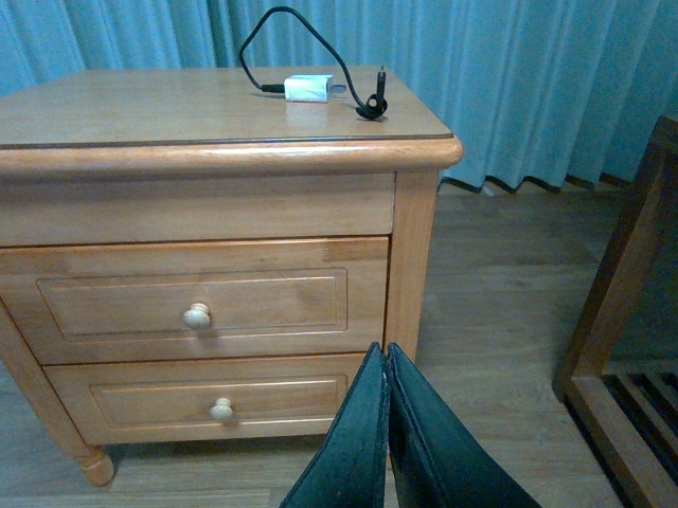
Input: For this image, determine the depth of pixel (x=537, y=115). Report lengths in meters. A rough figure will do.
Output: 1.30
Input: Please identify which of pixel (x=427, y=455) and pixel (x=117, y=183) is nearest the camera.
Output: pixel (x=427, y=455)
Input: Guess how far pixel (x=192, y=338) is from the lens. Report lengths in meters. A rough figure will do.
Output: 0.44
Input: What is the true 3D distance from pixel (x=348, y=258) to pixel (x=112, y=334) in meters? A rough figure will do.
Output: 0.26
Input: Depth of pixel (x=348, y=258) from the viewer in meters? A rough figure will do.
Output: 0.40
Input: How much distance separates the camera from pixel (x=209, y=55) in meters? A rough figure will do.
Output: 1.07
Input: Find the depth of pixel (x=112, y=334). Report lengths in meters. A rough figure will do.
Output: 0.44
